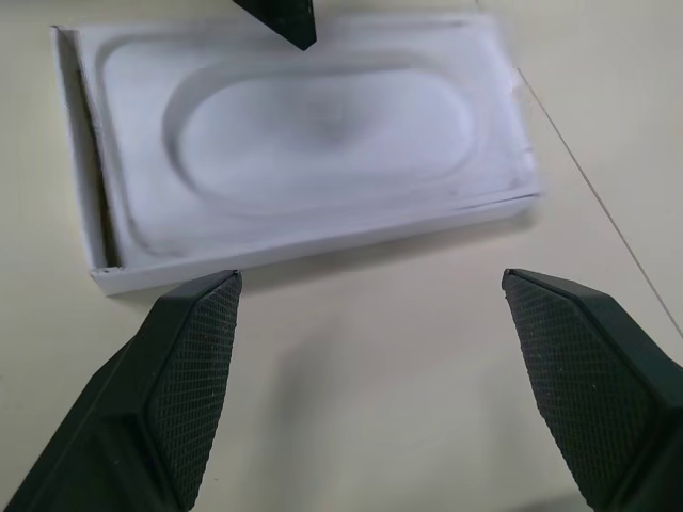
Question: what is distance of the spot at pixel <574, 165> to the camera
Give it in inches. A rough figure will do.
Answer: Around 10 in

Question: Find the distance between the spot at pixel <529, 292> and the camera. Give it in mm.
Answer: Around 90 mm

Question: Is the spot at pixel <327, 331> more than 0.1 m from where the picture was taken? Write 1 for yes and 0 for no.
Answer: 1

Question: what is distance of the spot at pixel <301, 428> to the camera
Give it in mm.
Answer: Around 142 mm

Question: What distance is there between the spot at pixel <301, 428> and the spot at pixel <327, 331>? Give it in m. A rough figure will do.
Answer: Around 0.04 m

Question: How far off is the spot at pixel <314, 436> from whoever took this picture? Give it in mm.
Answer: Around 143 mm

